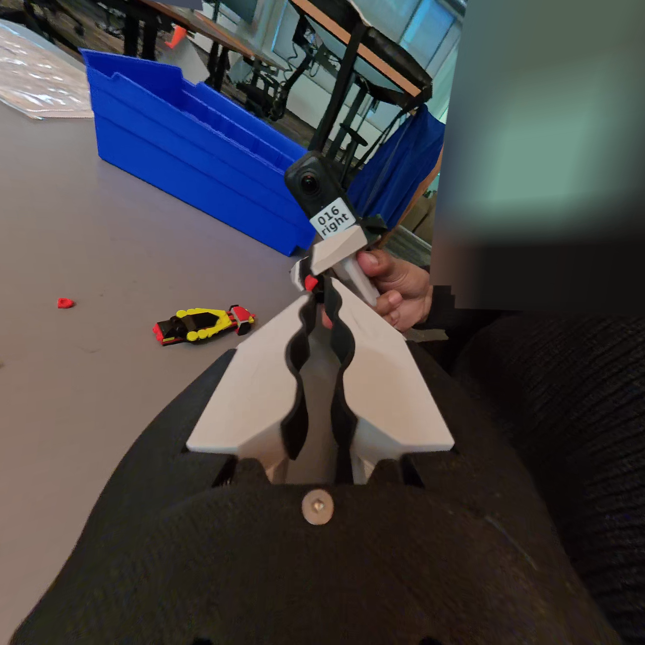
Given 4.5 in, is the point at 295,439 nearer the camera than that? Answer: yes
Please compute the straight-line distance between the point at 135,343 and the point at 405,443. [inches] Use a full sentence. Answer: distance from the point at 135,343 to the point at 405,443 is roughly 8.5 in
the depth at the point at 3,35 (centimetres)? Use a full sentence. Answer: Relative to the camera, the point at 3,35 sits at a depth of 42.5 cm.
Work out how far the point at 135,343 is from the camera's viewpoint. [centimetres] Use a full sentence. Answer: Along the camera's viewing axis, the point at 135,343 is 20.6 cm out.
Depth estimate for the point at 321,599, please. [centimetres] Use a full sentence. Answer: Seen from the camera, the point at 321,599 lies at a depth of 4.0 cm.
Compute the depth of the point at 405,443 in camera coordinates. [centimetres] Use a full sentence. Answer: The camera is separated from the point at 405,443 by 6.5 cm.
